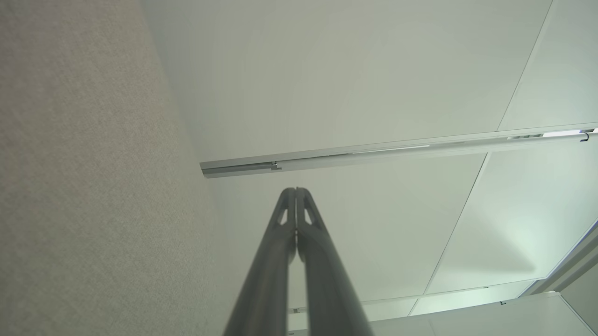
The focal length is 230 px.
What distance is pixel (516, 104) from the camera at (millimetres)?
Answer: approximately 667mm
Pixel (368, 276) or pixel (94, 291), farther from camera?
Answer: pixel (368, 276)
Who is nearer to the camera, pixel (441, 22) or pixel (549, 200)?
Answer: pixel (441, 22)
What's the distance from my viewpoint to pixel (203, 96) (millimetres)?
Answer: approximately 592mm
So how far away from us is pixel (187, 164) in this picture (millimetres)?
Answer: approximately 356mm
